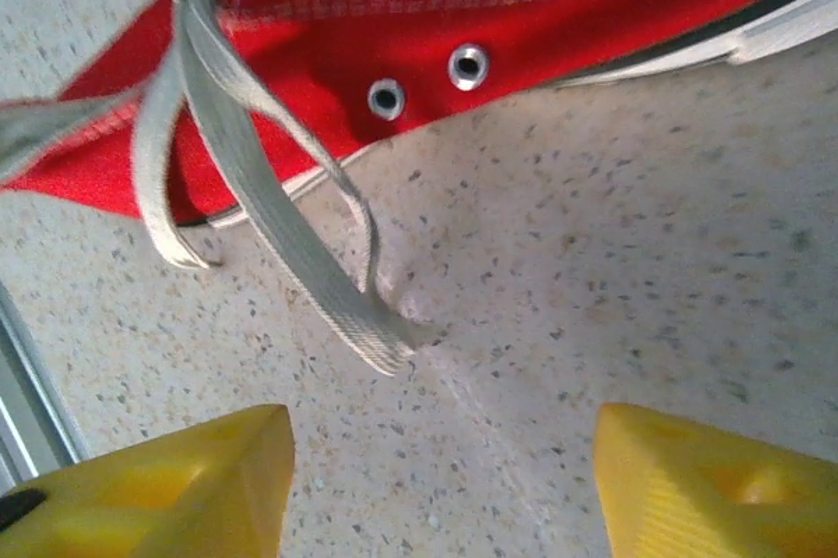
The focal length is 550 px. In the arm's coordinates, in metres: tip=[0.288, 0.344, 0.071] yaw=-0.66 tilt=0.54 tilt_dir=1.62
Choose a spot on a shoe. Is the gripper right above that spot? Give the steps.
Shoe: at (379, 14)
Where the gripper would land: (523, 342)
Error right in the image: about -0.017 m
Error up in the image: about 0.076 m
Image right, in the arm's axes = (cos(yaw), sin(yaw)) = (cos(-0.66), sin(-0.66)) = (0.790, -0.613)
Image up, in the arm's axes = (-sin(yaw), cos(yaw)) = (0.613, 0.790)
Move = error right * image right + error up * image up = -0.017 * (0.790, -0.613) + 0.076 * (0.613, 0.790) = (0.033, 0.070) m
Goal = tip + move = (0.288, 0.344) + (0.033, 0.070) = (0.321, 0.414) m
Length of the move = sqrt(0.033^2 + 0.070^2) = 0.077 m
Lined up (within 0.02 m)? 0.077 >= 0.02, so no
